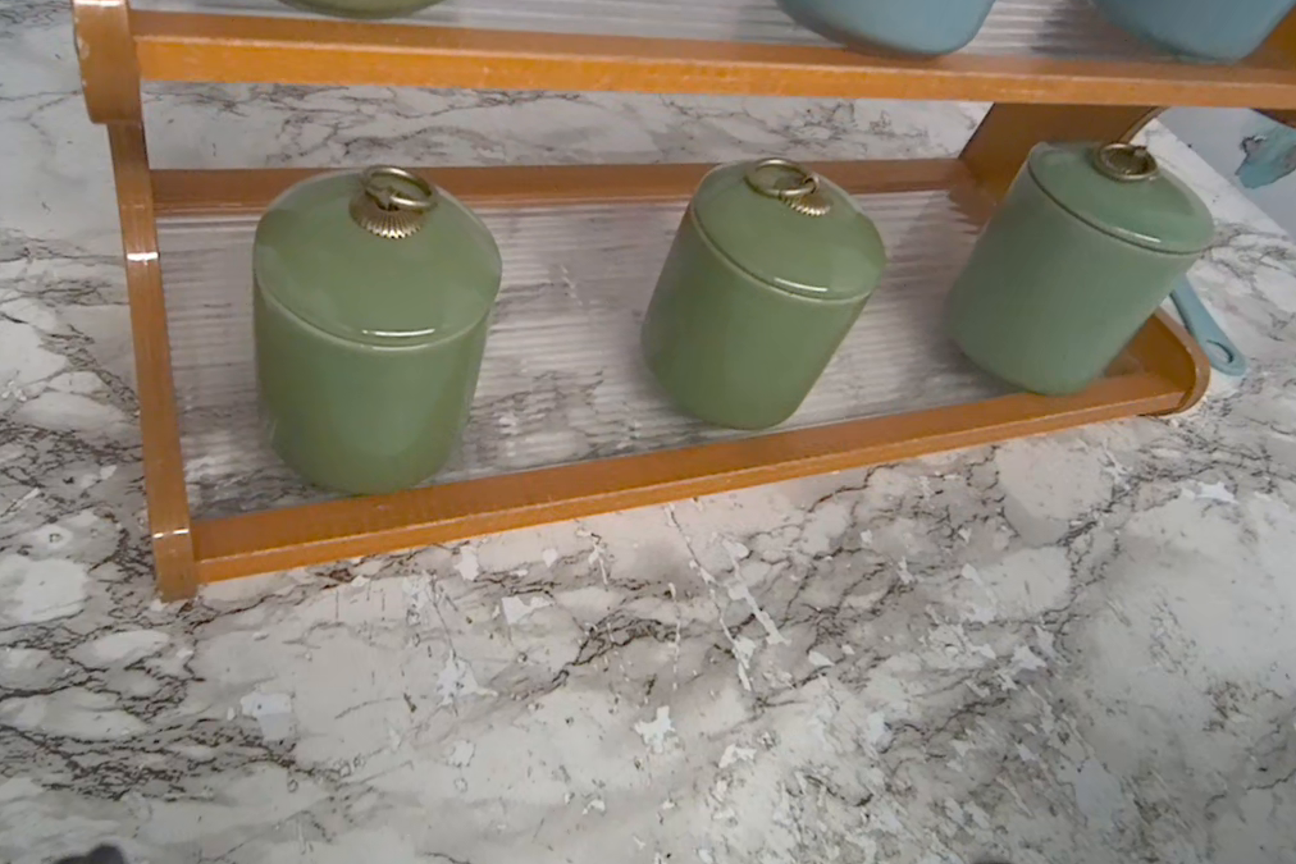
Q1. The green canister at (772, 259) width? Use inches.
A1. Just about 2.7 inches.

